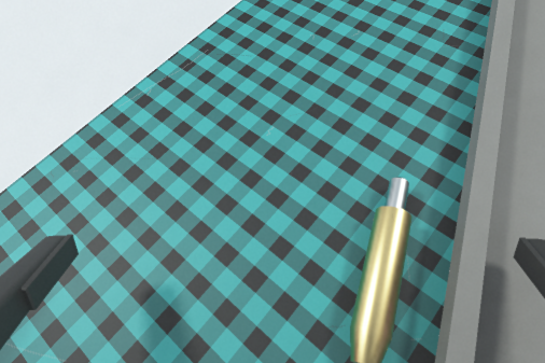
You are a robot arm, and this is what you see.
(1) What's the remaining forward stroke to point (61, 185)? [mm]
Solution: It's 37mm.
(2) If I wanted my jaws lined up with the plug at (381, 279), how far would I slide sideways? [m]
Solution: 0.021m to the right to line up with the plug at (381, 279).
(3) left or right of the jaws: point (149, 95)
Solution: That's left.
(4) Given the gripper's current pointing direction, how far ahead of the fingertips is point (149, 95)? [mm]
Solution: 67mm forward.
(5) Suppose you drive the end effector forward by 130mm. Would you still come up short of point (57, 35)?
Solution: nope
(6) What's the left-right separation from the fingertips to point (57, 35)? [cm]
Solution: 10.7cm to the left to line up with point (57, 35).
